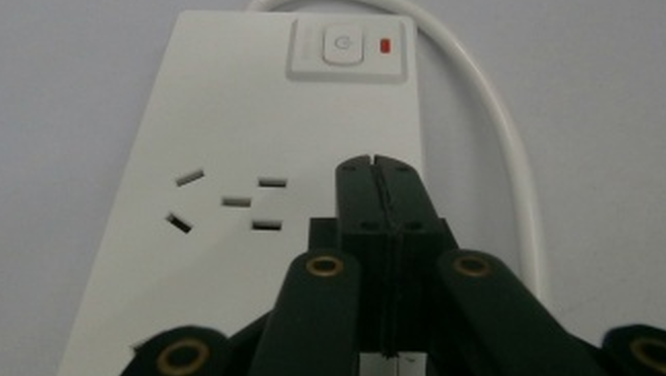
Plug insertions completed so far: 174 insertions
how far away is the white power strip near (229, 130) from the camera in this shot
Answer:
approximately 5.2 inches
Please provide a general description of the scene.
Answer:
A white power strip with a cable lies on a plain, pale surface. It has a set of dark socket slots, a button and a small red indicator. A black gripper with its jaws together extends over it from the bottom of the view.
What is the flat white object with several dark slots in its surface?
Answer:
It is a power strip.
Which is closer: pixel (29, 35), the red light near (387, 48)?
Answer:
the red light near (387, 48)
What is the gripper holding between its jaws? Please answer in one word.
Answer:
Nothing
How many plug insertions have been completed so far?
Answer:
174 insertions
